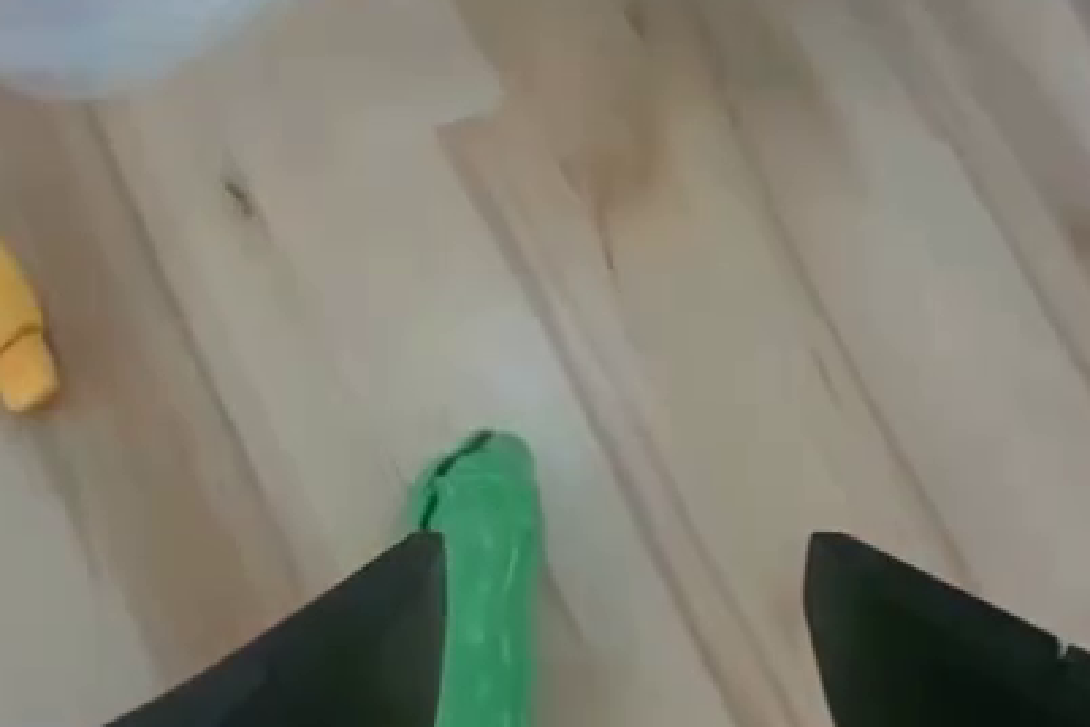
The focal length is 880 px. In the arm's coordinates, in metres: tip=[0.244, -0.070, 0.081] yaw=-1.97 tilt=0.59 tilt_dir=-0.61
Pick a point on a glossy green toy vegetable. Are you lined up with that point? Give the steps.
Glossy green toy vegetable: pixel (473, 495)
Spot straight below the gripper: (544, 587)
Gap right in the picture ≈ -0.015 m
Gap up in the picture ≈ 0.018 m
Picture right, in the arm's axes = (cos(yaw), sin(yaw)) = (cos(-1.97), sin(-1.97)) = (-0.389, -0.921)
Picture up, in the arm's axes = (-sin(yaw), cos(yaw)) = (0.921, -0.389)
Move = gap right × picture right + gap up × picture up = -0.015 × (-0.389, -0.921) + 0.018 × (0.921, -0.389) = (0.022, 0.007) m
New position = tip + move = (0.244, -0.070) + (0.022, 0.007) = (0.266, -0.063) m
Length of the move = √(0.022² + 0.007²) = 0.023 m
Lined up (within 0.02 m)? 0.023 ≥ 0.02, so no
